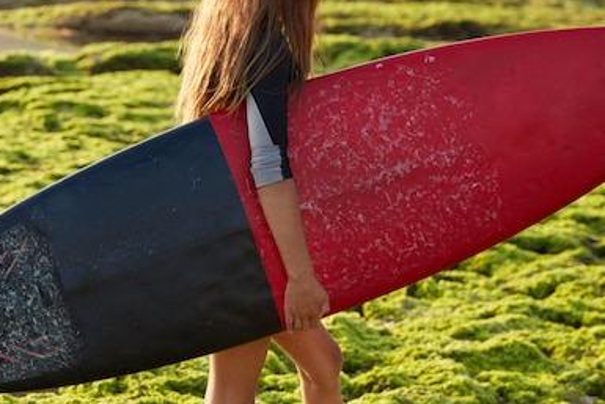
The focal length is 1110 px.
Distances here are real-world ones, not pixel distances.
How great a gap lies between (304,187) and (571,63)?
104 cm

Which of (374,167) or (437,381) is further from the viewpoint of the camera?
(437,381)

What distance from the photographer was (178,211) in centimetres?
327

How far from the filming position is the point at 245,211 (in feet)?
10.5

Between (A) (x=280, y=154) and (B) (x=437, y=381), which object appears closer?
(A) (x=280, y=154)

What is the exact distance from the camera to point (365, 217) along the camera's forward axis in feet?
10.9

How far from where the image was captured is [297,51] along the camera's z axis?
3090 mm

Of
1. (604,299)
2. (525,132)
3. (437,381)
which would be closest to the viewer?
(525,132)

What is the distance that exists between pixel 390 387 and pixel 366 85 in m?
1.71

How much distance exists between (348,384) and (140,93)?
5.83m

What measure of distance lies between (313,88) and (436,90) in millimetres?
402

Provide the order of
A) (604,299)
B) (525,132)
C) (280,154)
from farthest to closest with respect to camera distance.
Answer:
(604,299) → (525,132) → (280,154)

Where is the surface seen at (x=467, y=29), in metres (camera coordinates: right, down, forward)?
(2.18, -2.28, 14.74)

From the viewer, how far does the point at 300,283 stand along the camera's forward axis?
10.1ft

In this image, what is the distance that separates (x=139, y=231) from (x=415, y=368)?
194 cm

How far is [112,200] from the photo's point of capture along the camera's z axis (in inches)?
130

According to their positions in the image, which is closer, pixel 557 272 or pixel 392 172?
pixel 392 172

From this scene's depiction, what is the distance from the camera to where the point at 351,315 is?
540cm

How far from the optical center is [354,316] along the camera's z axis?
5.39m

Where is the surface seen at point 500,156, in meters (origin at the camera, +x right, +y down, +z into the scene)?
(0.62, -0.14, 3.53)

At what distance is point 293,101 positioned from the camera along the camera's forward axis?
10.8 ft

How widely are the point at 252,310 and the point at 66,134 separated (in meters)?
5.52

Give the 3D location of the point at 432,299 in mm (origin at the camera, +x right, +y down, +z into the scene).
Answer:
(670, 500, 5772)
